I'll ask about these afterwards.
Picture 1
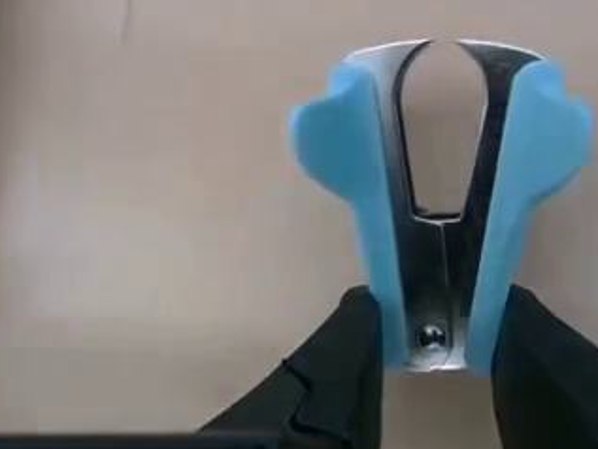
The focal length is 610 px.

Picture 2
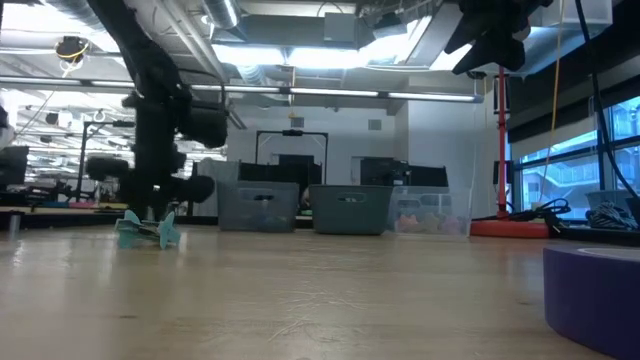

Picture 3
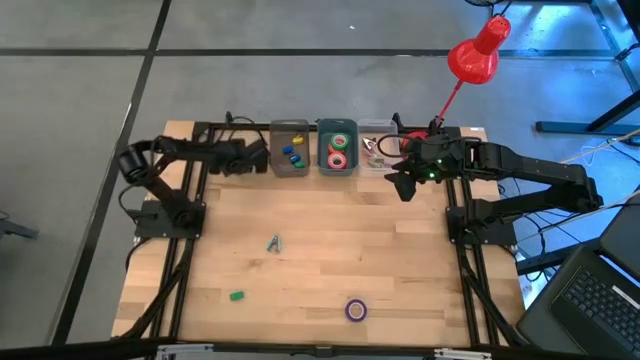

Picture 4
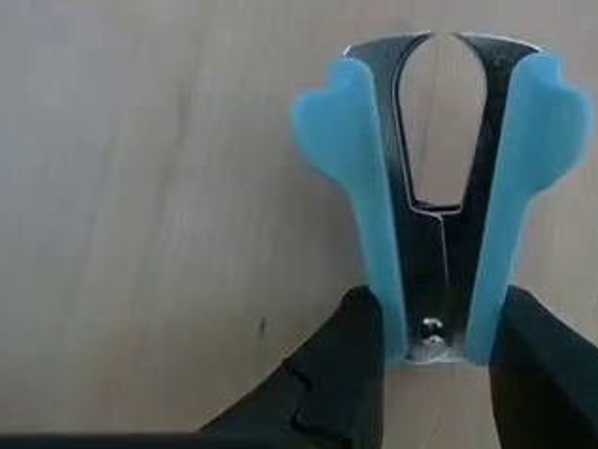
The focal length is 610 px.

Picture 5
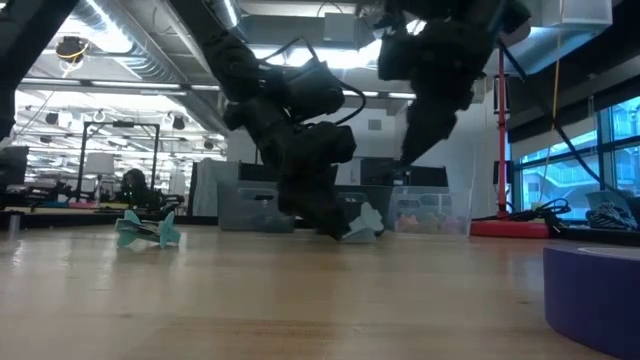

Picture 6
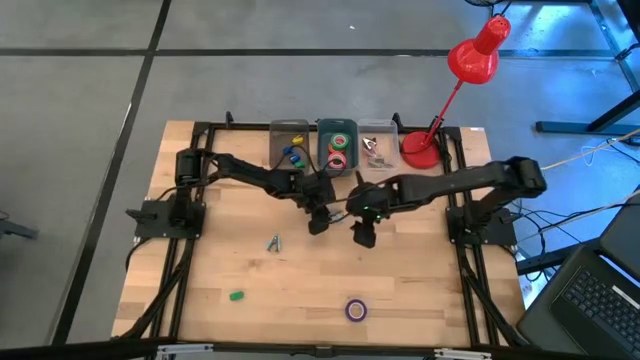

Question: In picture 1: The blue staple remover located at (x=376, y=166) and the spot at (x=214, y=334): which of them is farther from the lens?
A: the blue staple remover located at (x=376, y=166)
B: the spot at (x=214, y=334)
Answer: B

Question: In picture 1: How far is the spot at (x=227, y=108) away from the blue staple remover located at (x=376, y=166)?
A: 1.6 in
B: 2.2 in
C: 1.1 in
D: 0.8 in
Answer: A

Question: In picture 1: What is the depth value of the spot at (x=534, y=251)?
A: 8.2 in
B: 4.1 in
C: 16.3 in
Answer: B

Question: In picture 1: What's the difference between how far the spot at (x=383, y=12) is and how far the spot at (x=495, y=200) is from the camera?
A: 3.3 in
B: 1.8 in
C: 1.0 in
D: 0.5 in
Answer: C

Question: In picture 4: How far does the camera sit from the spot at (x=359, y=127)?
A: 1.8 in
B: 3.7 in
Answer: B

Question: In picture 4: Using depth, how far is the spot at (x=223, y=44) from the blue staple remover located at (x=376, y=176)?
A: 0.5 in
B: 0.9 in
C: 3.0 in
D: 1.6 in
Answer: D

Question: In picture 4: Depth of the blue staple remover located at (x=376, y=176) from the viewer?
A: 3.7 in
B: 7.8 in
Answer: A

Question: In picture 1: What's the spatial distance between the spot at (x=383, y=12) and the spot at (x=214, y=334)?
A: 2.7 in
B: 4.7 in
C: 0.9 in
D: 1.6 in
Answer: A

